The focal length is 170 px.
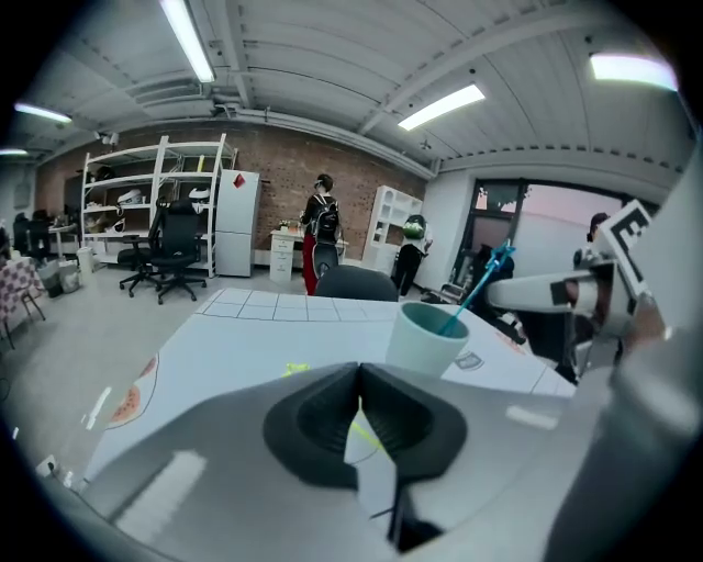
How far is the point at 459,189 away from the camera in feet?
8.675

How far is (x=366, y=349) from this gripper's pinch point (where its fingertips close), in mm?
185

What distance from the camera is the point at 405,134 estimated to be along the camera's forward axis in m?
2.292

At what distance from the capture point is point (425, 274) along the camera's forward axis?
3399mm

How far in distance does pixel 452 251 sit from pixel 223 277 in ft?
12.834

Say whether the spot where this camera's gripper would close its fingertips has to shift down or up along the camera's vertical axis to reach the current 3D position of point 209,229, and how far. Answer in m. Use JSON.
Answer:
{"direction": "up", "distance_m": 0.736}

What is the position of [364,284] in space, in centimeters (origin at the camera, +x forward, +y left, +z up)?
(83.7, -4.3, -2.0)

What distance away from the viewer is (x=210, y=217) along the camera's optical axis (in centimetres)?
169.1

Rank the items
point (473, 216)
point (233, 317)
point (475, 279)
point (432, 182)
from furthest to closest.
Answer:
point (432, 182)
point (473, 216)
point (475, 279)
point (233, 317)

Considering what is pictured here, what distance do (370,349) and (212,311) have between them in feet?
1.028

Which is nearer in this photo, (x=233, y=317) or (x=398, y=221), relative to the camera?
(x=233, y=317)

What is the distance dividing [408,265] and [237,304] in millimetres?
2585

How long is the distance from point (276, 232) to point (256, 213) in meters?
0.438

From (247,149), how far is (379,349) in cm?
331.5

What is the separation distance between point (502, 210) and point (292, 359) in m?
3.594

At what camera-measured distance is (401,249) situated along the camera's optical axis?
8.660 ft

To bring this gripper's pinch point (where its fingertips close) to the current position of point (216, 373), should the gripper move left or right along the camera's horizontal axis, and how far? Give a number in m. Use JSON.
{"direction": "left", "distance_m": 0.187}

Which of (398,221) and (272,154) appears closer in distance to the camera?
(272,154)

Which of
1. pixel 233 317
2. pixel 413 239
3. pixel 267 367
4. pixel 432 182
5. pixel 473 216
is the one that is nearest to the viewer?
pixel 267 367

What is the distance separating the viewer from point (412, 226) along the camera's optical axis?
89.17 inches

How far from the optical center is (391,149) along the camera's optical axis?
2.438 metres

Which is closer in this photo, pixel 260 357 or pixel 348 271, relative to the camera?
pixel 260 357

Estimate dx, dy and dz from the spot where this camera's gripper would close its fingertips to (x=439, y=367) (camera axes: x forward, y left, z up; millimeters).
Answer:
(31, -74, -31)

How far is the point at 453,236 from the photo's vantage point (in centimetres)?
283.0

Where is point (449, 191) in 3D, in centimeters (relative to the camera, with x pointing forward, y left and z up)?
(284.1, -189.3, 180.4)

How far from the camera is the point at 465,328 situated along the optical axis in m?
0.154

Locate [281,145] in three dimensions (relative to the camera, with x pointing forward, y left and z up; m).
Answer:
(2.145, 1.216, 2.237)
